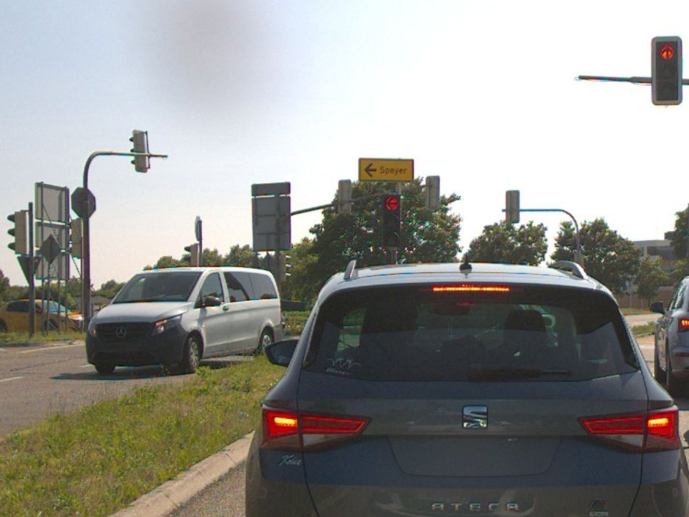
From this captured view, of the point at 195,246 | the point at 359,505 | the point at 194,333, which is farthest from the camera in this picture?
the point at 195,246

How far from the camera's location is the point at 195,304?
72.2ft

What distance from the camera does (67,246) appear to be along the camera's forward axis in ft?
120

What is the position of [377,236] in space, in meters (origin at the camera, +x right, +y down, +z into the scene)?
(1.85, -1.16, 67.37)

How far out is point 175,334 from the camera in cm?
2130

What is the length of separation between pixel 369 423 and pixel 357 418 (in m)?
0.13

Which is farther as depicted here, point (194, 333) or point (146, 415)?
point (194, 333)

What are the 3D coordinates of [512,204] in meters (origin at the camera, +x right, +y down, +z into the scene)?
(7.20, -2.19, 51.31)

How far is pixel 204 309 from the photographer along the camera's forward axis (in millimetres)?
22180

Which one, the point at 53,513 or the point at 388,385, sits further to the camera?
the point at 53,513

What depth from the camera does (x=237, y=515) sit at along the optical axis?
26.4 ft

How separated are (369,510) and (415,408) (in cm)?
38

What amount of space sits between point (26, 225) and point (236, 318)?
41.1ft

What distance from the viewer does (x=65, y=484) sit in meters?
8.16

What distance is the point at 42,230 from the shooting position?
35.2m

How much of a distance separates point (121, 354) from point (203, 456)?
39.0ft

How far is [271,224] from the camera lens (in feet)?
175

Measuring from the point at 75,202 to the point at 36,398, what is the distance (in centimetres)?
2167

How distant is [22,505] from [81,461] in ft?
7.10

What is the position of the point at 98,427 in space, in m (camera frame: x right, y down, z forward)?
(-2.25, 1.48, 11.20)

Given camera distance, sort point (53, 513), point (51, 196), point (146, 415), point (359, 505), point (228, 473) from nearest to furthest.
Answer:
1. point (359, 505)
2. point (53, 513)
3. point (228, 473)
4. point (146, 415)
5. point (51, 196)

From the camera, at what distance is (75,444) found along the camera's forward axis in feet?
33.5

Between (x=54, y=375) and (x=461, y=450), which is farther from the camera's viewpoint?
(x=54, y=375)
